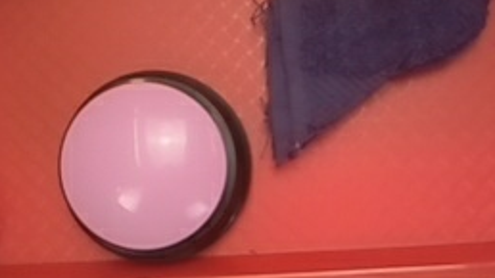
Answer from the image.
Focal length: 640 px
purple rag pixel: x=359, y=54
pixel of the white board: white board not found
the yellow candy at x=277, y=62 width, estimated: can't see any yellow candy
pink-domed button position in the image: x=152, y=163
